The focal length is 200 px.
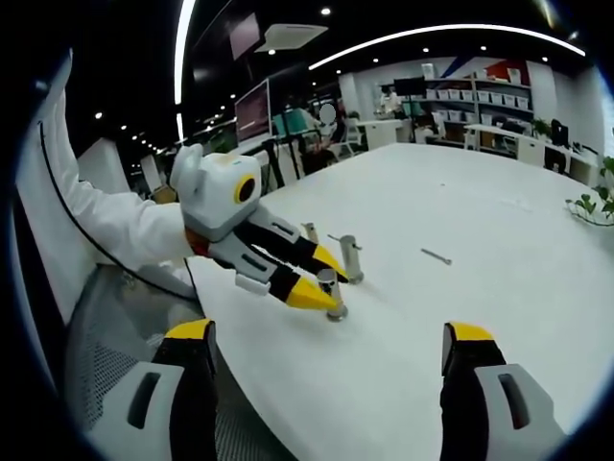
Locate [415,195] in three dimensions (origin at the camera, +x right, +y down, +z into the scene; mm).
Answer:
(229, -96, 441)

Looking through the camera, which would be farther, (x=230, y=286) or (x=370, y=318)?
(x=230, y=286)

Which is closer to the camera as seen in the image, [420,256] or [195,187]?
[195,187]

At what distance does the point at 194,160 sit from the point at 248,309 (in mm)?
205

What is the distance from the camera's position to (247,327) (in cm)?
23.2

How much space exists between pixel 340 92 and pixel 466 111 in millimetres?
3597

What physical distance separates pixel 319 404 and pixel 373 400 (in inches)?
1.90

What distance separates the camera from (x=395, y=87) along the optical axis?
2892 mm

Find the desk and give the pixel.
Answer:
[499, 241]

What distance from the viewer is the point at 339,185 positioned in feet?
1.949

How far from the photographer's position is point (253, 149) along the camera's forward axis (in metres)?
0.654

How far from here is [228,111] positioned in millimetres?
4060

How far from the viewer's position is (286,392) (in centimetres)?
15.4

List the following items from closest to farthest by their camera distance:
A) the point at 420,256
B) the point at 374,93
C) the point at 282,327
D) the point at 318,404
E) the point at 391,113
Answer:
the point at 318,404 < the point at 282,327 < the point at 420,256 < the point at 391,113 < the point at 374,93

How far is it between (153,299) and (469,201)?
0.630 meters

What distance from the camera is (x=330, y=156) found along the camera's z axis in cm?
240.6

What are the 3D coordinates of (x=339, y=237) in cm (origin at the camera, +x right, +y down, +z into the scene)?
(3.5, 0.3, 36.3)

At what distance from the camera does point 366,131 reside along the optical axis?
3.193 m
